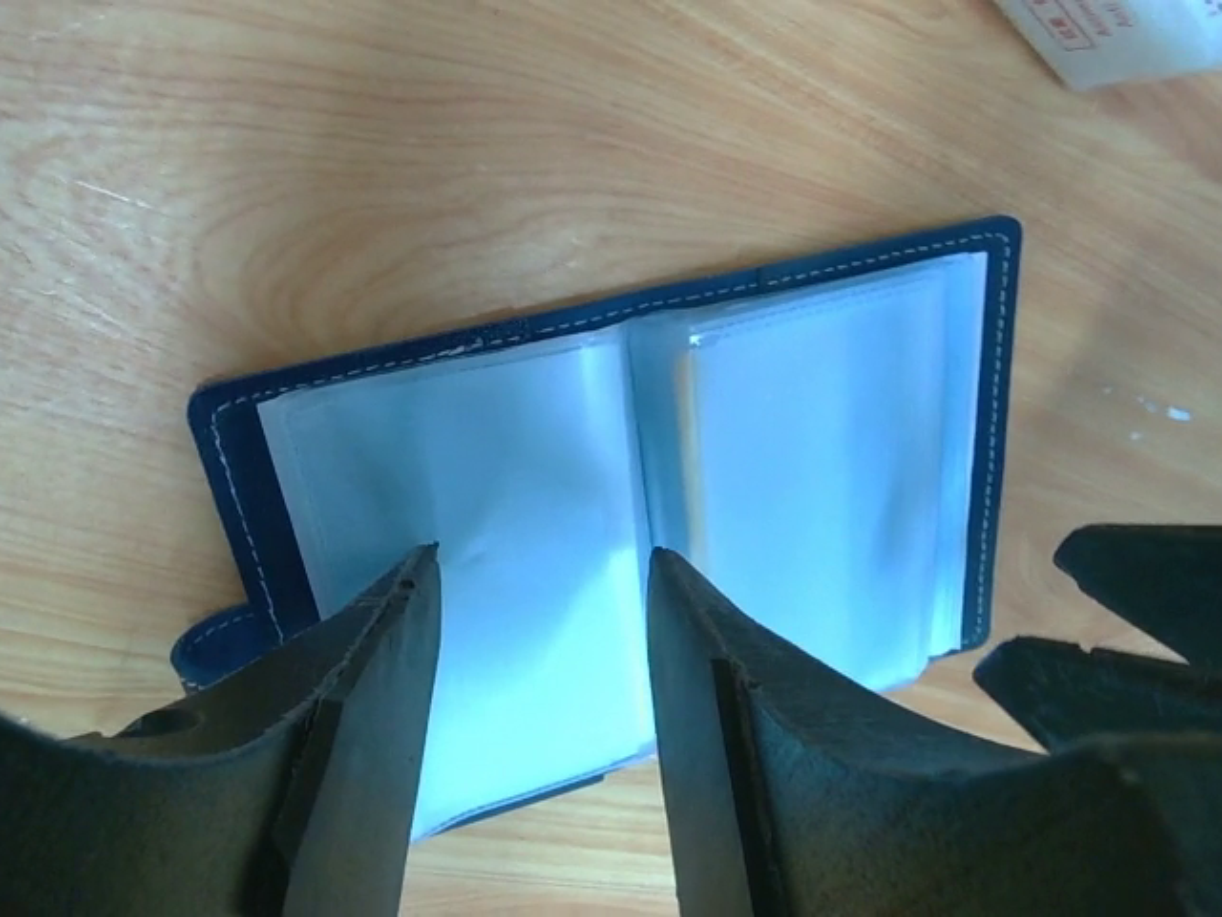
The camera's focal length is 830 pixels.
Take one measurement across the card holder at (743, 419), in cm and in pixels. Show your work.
True span ≈ 17.4 cm
Edge pixels: (182, 638), (1000, 463)
Span in the image = √((1000 − 182)² + (638 − 463)²) = 837 px
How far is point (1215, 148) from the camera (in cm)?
17.6
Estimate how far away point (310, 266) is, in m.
0.132
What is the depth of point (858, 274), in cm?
15.8
